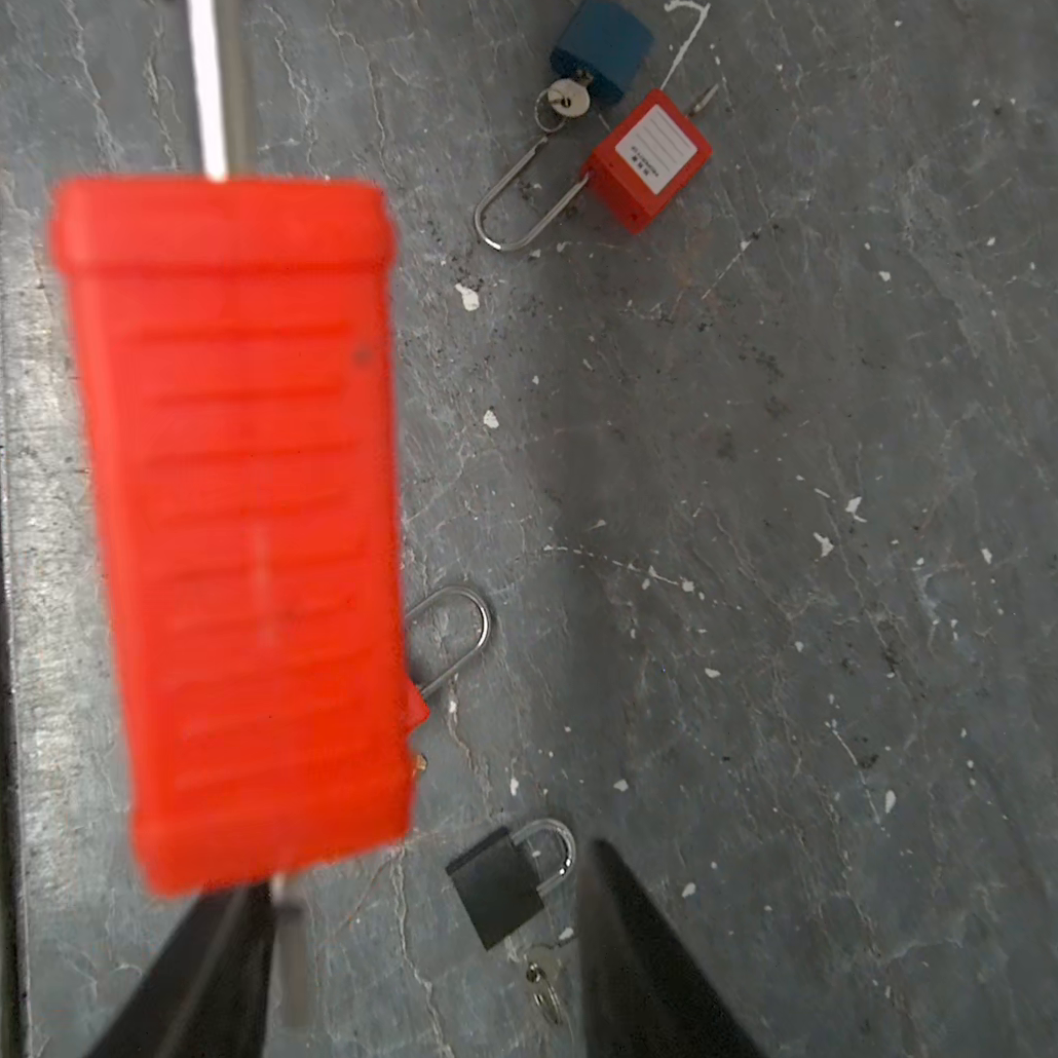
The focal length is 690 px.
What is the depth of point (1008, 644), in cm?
33.6
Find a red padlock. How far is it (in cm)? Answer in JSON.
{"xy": [242, 520], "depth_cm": 4.6}
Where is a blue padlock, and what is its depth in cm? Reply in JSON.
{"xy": [602, 45], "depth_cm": 31.8}
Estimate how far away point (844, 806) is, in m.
0.312
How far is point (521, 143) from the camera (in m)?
0.321
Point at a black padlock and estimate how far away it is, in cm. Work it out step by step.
Location: (504, 884)
Edges: (464, 909), (572, 834)
Size in the image = sqrt((572 - 464)^2 + (909 - 834)^2) = 131 px
Physical size: about 5.3 cm
Depth = focal length * physical size / size in the image = 690 * 5.3 / 131 = 27.9 cm
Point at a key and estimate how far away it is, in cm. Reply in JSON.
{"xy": [294, 959], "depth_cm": 7.3}
